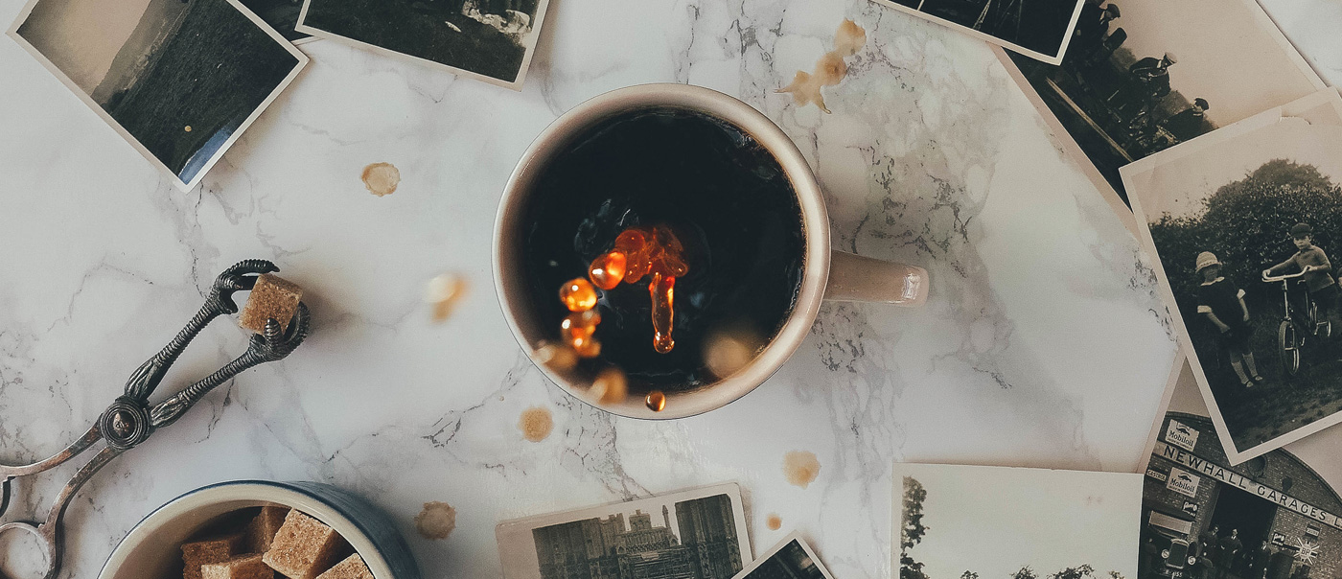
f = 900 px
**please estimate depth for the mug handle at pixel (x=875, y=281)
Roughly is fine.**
25 centimeters

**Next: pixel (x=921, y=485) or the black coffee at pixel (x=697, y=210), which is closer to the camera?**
the black coffee at pixel (x=697, y=210)

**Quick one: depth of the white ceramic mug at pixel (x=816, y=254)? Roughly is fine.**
23 centimeters

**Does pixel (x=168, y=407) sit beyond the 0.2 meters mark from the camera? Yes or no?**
yes

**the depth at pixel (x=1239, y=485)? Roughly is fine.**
30 centimeters

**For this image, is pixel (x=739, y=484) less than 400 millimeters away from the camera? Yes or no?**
yes

